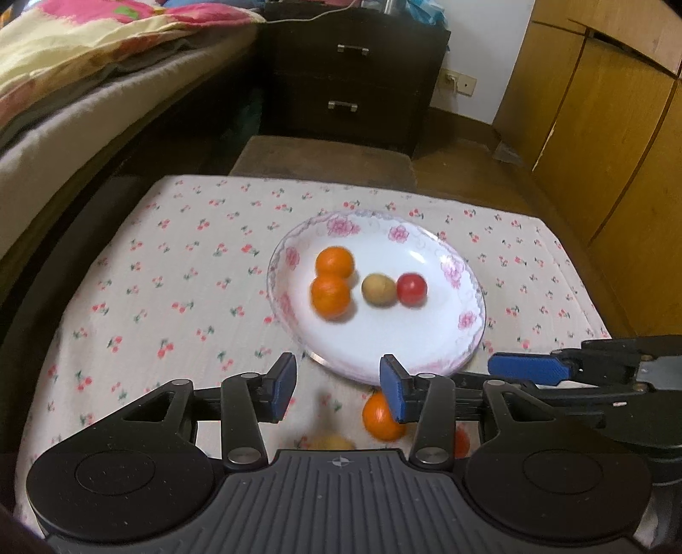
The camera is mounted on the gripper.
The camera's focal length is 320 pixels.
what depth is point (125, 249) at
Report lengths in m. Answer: 0.271 m
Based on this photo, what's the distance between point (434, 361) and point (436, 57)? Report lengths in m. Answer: 0.954 m
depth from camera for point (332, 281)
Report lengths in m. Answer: 0.251 m
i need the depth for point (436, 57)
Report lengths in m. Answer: 0.759 m
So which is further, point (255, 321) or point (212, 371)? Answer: Point (255, 321)
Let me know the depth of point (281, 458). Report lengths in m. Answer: 0.060 m
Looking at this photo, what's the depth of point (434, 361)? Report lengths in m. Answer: 0.233 m
